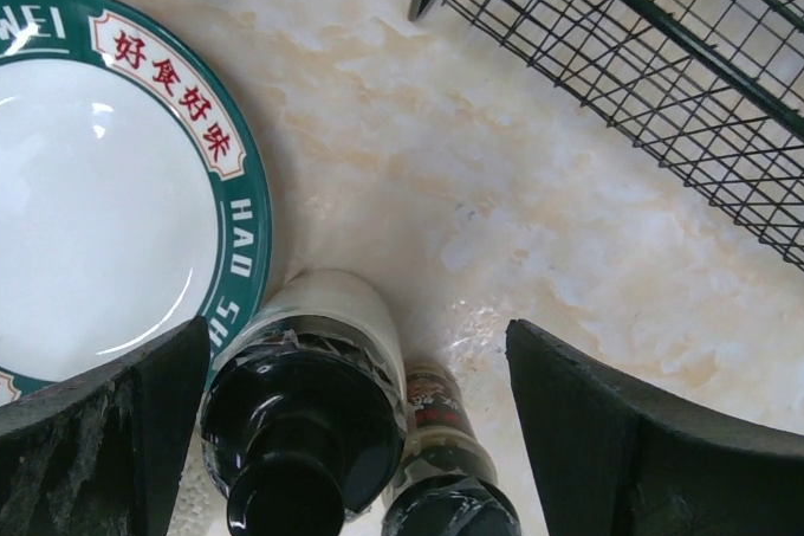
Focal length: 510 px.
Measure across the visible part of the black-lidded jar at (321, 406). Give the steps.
Real span ≈ 5.4 cm
Edges: (203, 406), (403, 406)
Apparent span = 403 − 203 = 200 px
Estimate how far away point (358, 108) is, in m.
0.23
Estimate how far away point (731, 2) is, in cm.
22.7
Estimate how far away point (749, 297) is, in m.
0.25
